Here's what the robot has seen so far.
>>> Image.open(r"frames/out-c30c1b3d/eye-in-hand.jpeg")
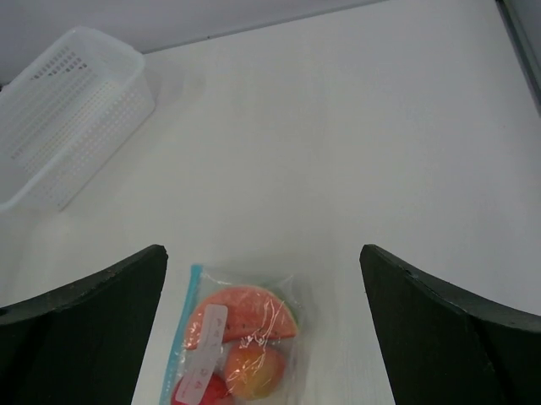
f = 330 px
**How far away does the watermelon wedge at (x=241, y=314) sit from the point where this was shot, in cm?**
39

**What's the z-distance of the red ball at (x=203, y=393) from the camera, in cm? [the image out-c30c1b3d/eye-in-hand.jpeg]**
35

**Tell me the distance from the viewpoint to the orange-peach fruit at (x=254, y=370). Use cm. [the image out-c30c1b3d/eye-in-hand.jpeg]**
35

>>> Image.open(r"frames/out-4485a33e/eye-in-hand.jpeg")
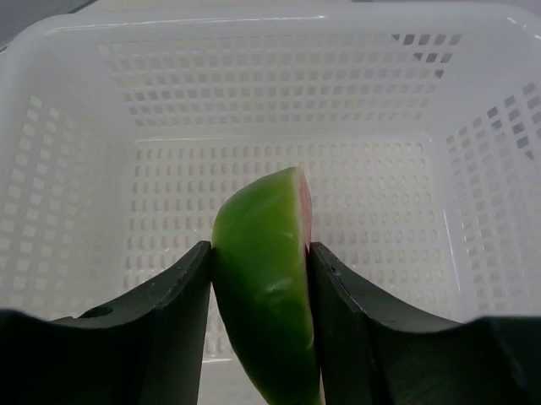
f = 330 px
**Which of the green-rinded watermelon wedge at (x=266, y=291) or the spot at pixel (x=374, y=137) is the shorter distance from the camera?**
green-rinded watermelon wedge at (x=266, y=291)

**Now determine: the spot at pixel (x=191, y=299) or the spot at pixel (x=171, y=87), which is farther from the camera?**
spot at pixel (x=171, y=87)

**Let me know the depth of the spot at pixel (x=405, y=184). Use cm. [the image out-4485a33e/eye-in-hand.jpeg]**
27

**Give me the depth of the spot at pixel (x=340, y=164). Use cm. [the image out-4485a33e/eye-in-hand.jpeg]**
28

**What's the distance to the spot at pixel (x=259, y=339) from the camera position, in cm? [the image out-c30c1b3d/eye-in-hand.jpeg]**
37

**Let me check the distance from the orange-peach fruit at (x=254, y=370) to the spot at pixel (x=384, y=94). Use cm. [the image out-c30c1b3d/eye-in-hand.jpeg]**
44

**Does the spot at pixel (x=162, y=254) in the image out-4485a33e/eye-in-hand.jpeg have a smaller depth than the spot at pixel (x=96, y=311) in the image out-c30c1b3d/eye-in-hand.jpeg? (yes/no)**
no

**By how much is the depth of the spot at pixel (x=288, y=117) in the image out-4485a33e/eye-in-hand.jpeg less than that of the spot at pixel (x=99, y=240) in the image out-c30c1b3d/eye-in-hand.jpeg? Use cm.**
28

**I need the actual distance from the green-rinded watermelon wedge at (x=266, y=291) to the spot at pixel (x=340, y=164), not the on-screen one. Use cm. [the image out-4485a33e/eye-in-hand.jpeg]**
19

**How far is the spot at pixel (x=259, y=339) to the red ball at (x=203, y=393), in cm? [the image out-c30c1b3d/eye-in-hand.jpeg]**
8

